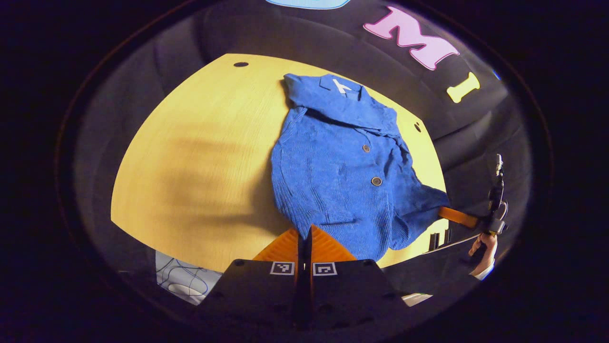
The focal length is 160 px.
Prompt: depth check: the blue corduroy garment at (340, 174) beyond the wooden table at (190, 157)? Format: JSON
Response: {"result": true}

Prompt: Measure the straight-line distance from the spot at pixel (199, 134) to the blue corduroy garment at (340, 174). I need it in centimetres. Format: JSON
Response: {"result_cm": 30.0}

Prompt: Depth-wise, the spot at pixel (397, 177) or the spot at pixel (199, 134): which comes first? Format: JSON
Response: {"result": "spot at pixel (199, 134)"}

